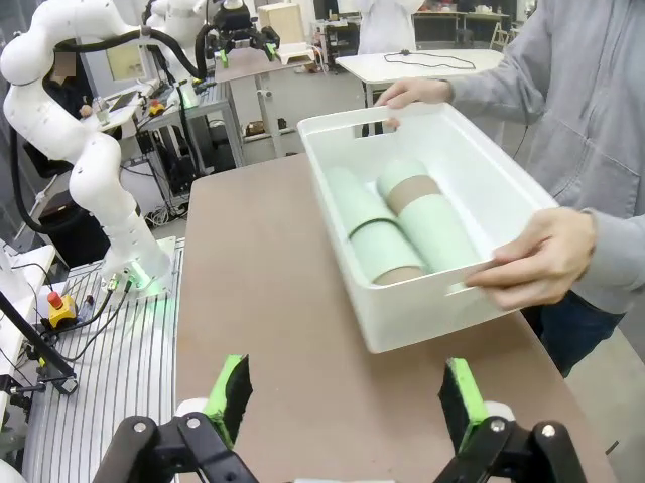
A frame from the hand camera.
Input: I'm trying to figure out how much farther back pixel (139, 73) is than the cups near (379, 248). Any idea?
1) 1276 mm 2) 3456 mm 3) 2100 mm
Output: 3)
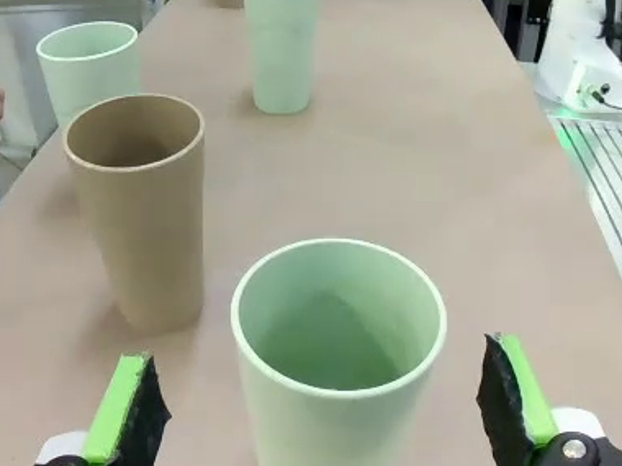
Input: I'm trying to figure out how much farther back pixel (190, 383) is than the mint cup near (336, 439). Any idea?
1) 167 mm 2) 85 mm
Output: 1)
